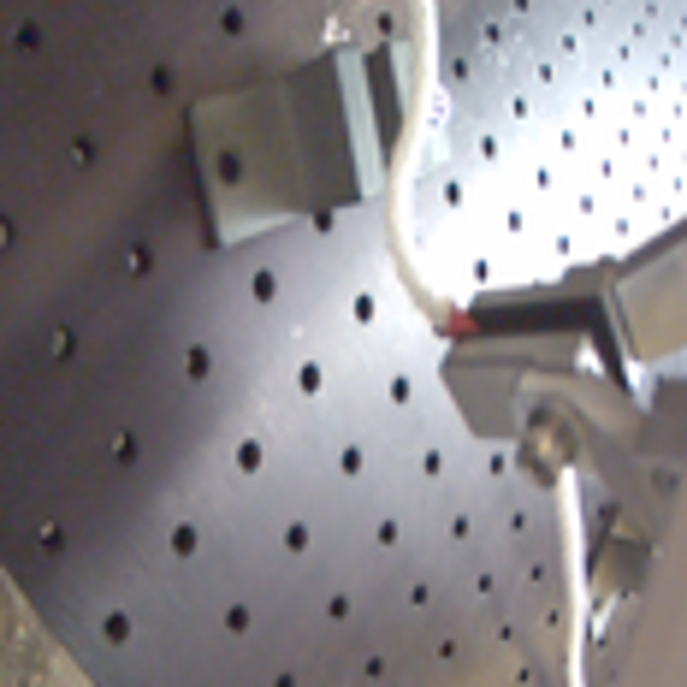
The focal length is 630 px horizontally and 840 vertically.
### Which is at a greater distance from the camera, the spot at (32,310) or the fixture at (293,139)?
fixture at (293,139)

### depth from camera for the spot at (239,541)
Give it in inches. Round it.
7

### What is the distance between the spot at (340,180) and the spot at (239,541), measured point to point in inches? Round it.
3

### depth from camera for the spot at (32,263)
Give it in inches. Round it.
5

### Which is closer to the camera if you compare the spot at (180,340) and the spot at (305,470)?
spot at (180,340)

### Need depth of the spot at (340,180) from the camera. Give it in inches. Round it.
6

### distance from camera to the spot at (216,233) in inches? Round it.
6

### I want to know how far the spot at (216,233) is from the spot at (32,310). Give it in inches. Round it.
2

